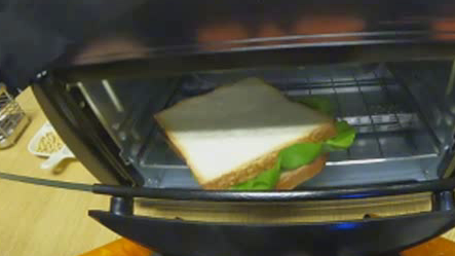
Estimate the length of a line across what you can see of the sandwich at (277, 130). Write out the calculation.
Physical span ≈ 12.3 cm
Edges: (186, 162), (334, 111)
Apparent span = √((334 − 186)² + (162 − 111)²) = 157 px
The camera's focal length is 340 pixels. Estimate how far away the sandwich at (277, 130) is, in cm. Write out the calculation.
Distance from the camera = focal length × physical span / apparent span = 340 × 12.3 / 157 = 26.6 cm
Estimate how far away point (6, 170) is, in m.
0.377
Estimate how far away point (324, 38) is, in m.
0.177
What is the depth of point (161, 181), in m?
0.295
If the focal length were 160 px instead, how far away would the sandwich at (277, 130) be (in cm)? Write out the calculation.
Distance from the camera = focal length × physical span / apparent span = 160 × 12.3 / 157 = 12.5 cm
